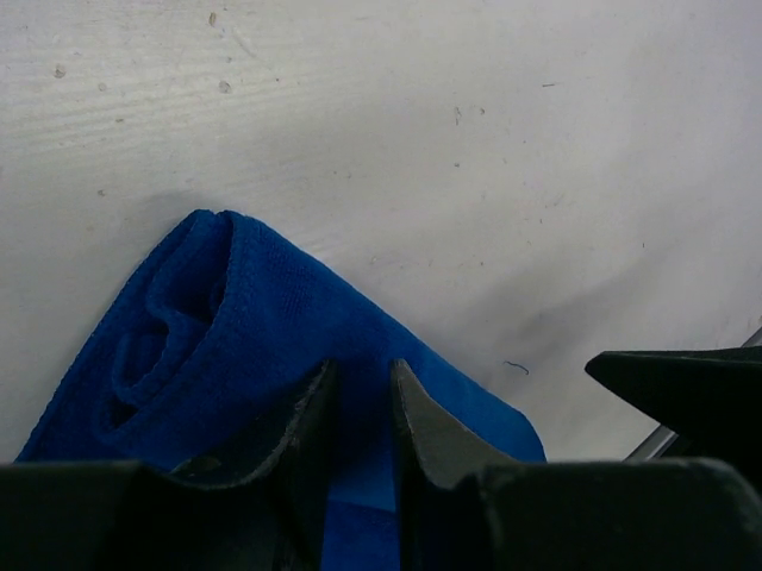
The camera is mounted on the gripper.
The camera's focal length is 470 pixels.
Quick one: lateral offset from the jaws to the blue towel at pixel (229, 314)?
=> 32mm left
